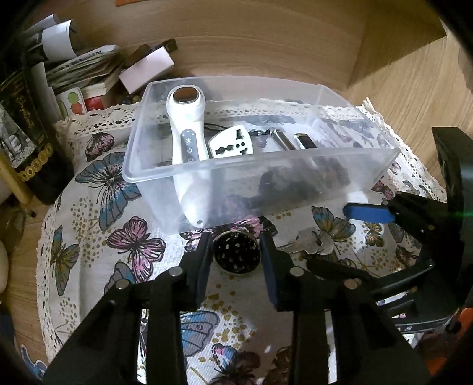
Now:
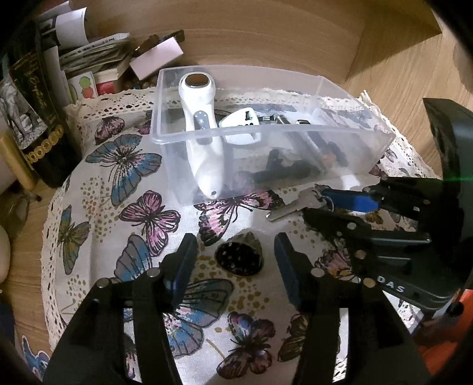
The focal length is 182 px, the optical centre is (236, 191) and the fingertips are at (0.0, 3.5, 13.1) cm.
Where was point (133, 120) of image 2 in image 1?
[123, 137]
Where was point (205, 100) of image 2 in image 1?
[194, 117]
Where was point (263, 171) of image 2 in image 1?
[255, 196]
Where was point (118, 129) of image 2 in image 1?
[108, 146]
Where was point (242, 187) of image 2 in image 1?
[231, 213]
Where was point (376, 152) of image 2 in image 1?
[379, 169]
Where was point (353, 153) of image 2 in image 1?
[354, 171]
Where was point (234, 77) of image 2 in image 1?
[229, 87]
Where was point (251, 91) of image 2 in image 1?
[247, 102]
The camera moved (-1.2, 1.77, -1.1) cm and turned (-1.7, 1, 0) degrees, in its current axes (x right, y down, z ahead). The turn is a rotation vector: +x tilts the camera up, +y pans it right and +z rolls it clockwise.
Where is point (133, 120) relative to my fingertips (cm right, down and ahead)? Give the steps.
Same point in image 1: (123, 137)
Lens distortion: too large to triangulate
Depth: about 19.4 cm
Right of the camera: about -13.3 cm
Down from the camera: about -9.1 cm
From the fingertips = (right, down, depth) - fingertips = (-13.3, -9.1, 19.4) - (0.0, 3.5, 13.1) = (-13.3, -12.6, 6.3) cm
Between the fingers? no
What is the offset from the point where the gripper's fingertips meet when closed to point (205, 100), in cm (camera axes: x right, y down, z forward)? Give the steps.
Same point in image 1: (194, 117)
Lens distortion: large, but it mostly cancels out here
With the camera's turn undone = (194, 117) rotated by (1.7, -1, 0) degrees = (190, 110)
Parallax in x = 190 - 205 = -15 px
Pixels from centre = 190 - 236 = -46 px
Depth = (focal length * move right - pixels from centre * move ahead) / parallax = (182 * (-1.2) - (-46) * (-1.1)) / (-15) = (-218.4 - 50.6) / (-15) = -269 / (-15) = 17.9 cm
Right of the camera: about -3.3 cm
Down from the camera: about -9.9 cm
From the fingertips = (right, down, depth) - fingertips = (-3.3, -9.9, 17.9) - (0.0, 3.5, 13.1) = (-3.3, -13.4, 4.8) cm
Between the fingers? no
